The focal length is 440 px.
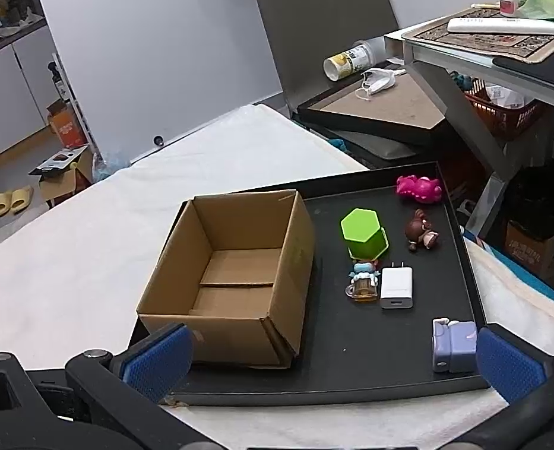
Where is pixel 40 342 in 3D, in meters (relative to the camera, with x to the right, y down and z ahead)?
(-0.371, 0.180, 0.601)

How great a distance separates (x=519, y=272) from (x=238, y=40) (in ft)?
5.571

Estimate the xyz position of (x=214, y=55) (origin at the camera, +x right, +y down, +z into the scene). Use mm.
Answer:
(-288, -740, 1839)

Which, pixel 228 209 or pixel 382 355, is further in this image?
pixel 228 209

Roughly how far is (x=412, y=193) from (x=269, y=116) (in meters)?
0.462

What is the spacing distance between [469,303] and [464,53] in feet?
0.973

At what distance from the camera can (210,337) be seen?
1.444 feet

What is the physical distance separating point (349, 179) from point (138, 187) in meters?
0.448

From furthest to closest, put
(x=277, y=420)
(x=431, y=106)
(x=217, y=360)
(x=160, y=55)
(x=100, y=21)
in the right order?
1. (x=160, y=55)
2. (x=100, y=21)
3. (x=431, y=106)
4. (x=217, y=360)
5. (x=277, y=420)

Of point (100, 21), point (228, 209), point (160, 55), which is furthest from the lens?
point (160, 55)

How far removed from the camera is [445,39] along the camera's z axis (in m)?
0.503

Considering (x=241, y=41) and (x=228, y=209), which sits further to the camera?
(x=241, y=41)

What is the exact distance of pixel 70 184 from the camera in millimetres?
1712

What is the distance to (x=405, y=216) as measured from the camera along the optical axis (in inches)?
23.48

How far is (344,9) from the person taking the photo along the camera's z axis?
108.1 cm

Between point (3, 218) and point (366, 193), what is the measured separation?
2.041m

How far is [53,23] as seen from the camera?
1453 mm

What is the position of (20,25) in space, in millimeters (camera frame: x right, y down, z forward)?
(-1733, -1276, 2347)

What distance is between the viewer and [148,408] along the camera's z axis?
0.229ft

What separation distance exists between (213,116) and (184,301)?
1560mm

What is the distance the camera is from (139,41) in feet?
5.445

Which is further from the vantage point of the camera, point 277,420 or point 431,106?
point 431,106

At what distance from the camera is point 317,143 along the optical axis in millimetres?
818
